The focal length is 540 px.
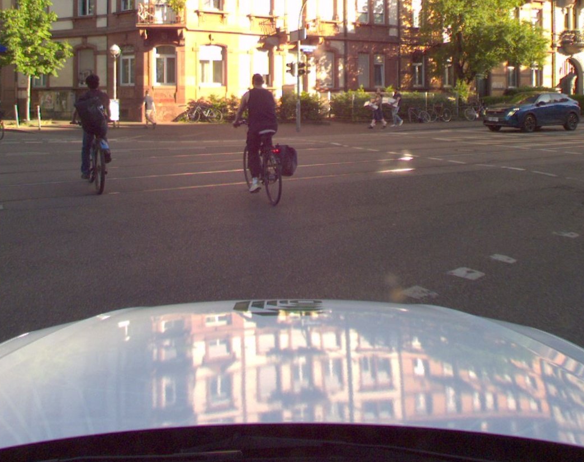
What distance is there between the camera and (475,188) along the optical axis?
868 centimetres

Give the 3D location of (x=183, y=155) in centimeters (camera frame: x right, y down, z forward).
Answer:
(-271, -181, 1328)

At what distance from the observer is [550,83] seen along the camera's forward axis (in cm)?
3910

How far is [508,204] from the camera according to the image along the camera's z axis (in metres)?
7.59

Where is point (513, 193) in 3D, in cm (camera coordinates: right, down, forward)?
(335, -58, 847)

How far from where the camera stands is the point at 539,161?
12.0 m

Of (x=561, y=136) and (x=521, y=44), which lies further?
(x=521, y=44)

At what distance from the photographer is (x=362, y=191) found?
8324 mm

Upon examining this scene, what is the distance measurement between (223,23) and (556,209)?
21.8m

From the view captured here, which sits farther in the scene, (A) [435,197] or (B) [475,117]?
(B) [475,117]

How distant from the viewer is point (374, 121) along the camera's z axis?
23.7m

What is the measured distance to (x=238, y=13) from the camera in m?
25.8

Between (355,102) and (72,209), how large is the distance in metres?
21.2

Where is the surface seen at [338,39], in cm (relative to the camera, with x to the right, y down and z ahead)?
(265, -1048, 2931)

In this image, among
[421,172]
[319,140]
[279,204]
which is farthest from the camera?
[319,140]

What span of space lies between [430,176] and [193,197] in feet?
14.3

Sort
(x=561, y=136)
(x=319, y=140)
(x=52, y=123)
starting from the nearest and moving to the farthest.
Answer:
(x=319, y=140)
(x=561, y=136)
(x=52, y=123)

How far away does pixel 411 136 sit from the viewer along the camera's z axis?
19574mm

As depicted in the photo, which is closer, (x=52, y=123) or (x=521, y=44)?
(x=52, y=123)

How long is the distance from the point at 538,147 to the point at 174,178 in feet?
36.1

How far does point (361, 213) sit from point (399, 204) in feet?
2.66

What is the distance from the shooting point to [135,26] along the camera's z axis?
24888 mm

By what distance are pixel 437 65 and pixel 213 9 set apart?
1319cm
